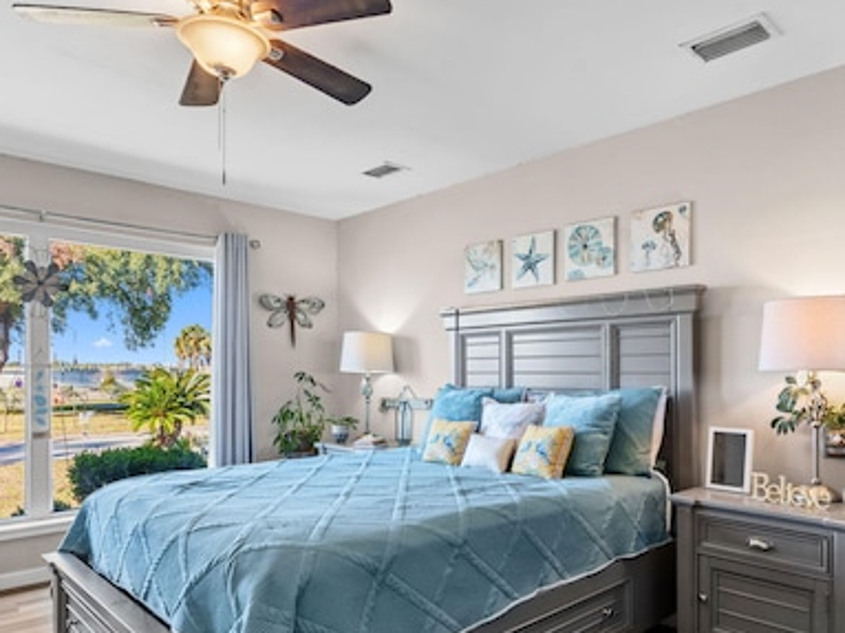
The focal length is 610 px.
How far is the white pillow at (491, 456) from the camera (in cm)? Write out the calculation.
Opposite edges: (465, 448), (512, 457)
Actual size ≈ 23.9 cm
Size in the image = √((512 - 465)² + (457 - 448)²) = 48 px
Distance from the camera = focal length · actual size / size in the image = 610 · 23.9 / 48 = 303.7 cm
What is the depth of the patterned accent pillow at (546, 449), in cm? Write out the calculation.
Opposite edges: (514, 451), (570, 451)
Actual size ≈ 26.5 cm
Size in the image = 570 - 514 = 56 px
Distance from the camera = focal length · actual size / size in the image = 610 · 26.5 / 56 = 288.7 cm
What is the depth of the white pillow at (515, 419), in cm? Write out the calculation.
Opposite edges: (480, 417), (541, 422)
Actual size ≈ 32.0 cm
Size in the image = √((541 - 480)² + (422 - 417)²) = 61 px
Distance from the camera = focal length · actual size / size in the image = 610 · 32.0 / 61 = 320.0 cm
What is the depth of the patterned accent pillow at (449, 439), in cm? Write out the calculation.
Opposite edges: (428, 432), (475, 432)
Actual size ≈ 25.5 cm
Size in the image = 475 - 428 = 47 px
Distance from the camera = focal length · actual size / size in the image = 610 · 25.5 / 47 = 331.0 cm
